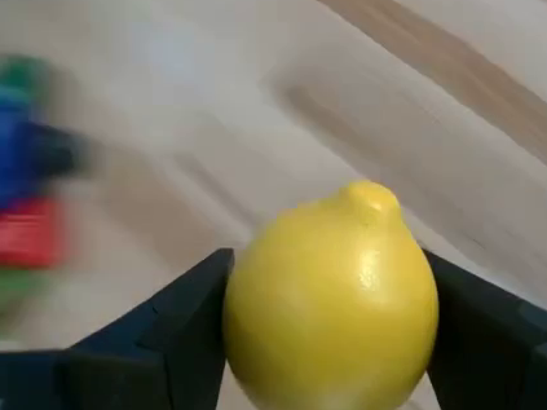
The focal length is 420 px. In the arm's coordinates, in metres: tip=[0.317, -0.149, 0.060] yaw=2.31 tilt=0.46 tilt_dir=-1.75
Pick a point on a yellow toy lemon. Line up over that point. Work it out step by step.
Yellow toy lemon: pixel (330, 317)
Where the gripper would land: (325, 266)
Offset right in the picture ≈ 0.008 m
Offset up in the picture ≈ -0.003 m
Picture right, in the arm's axes = (cos(yaw), sin(yaw)) = (cos(2.31), sin(2.31)) = (-0.674, 0.739)
Picture up, in the arm's axes = (-sin(yaw), cos(yaw)) = (-0.739, -0.674)
Move = offset right × picture right + offset up × picture up = 0.008 × (-0.674, 0.739) + (-0.003) × (-0.739, -0.674) = (-0.003, 0.008) m
Target = tip + move = (0.317, -0.149) + (-0.003, 0.008) = (0.314, -0.141) m
Length of the move = √((-0.003)² + 0.008²) = 0.009 m
Lined up before the move (within 0.02 m)? 0.009 < 0.02, so yes
